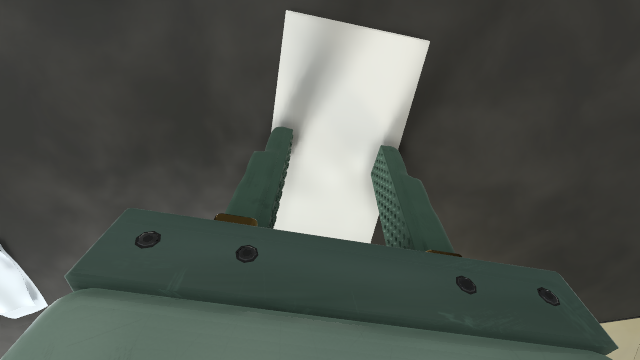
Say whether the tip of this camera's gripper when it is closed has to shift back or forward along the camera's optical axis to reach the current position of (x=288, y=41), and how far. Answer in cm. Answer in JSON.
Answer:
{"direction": "back", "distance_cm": 1.8}

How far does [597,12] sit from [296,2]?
0.145m

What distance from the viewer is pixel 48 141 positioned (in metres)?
0.151

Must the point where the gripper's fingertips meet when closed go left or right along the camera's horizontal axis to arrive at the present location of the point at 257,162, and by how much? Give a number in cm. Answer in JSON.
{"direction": "left", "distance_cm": 3.3}

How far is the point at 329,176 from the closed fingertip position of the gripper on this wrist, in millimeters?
15

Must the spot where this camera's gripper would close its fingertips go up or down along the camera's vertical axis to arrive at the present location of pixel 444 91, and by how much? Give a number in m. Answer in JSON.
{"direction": "up", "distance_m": 0.031}

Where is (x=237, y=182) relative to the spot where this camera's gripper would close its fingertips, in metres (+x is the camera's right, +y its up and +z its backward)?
(-0.056, -0.017, -0.009)

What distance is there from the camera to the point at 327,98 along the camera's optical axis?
144 millimetres

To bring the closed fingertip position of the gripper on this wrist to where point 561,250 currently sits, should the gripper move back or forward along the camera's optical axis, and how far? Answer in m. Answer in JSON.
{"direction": "forward", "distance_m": 0.031}

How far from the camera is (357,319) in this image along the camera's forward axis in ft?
0.175

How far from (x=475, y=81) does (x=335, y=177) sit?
89 millimetres

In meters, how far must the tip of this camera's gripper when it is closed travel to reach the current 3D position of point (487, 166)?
0.091

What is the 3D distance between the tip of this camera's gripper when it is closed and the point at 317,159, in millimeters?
11

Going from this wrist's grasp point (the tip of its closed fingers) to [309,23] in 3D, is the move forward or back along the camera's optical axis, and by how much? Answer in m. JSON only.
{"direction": "back", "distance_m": 0.021}

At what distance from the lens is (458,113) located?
14.8 centimetres

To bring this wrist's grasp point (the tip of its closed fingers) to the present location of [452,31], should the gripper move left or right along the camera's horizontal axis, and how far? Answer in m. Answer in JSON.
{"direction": "right", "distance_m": 0.057}

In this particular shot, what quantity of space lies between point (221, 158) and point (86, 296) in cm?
11.5

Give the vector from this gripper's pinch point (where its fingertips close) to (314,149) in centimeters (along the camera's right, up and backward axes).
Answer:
(-1.1, 0.2, -0.2)

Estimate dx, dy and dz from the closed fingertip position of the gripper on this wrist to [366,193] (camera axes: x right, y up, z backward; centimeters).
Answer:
(2.0, -2.3, -1.2)

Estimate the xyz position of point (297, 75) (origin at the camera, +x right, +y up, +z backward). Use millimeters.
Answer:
(-11, 53, -139)
